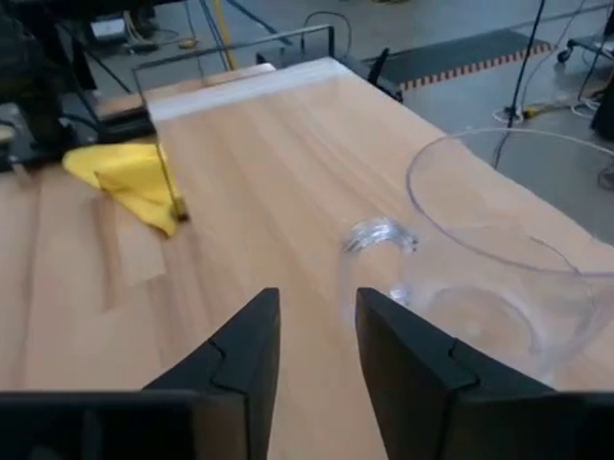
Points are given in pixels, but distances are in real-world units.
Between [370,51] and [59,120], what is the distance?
299.2 centimetres

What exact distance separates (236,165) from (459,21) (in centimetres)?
401.2

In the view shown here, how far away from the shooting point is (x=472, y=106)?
2486 mm

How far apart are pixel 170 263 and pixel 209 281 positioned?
5.2 centimetres

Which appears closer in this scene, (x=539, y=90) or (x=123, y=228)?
(x=123, y=228)

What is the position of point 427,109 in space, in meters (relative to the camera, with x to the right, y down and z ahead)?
(0.709, -0.712, 2.490)

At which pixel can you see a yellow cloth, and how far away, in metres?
(128, 173), 0.497 metres

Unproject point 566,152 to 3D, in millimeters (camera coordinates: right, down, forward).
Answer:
(138, -41, 227)

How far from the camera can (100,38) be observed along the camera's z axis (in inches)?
126.42

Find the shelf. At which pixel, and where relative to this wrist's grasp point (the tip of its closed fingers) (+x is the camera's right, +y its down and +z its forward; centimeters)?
(261,166), offset (-3.7, -6.4, 18.3)

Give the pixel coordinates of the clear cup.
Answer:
(518, 256)

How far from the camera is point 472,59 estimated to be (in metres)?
2.997

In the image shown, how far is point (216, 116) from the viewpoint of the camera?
355 millimetres

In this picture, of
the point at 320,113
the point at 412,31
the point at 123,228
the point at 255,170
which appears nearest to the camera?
the point at 255,170

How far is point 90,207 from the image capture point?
507 mm

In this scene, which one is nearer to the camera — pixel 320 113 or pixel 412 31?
pixel 320 113

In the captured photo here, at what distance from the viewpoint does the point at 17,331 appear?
370 mm

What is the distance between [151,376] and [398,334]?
309 mm

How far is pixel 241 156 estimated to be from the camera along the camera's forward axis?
12.00 inches

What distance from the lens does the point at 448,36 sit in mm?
3357
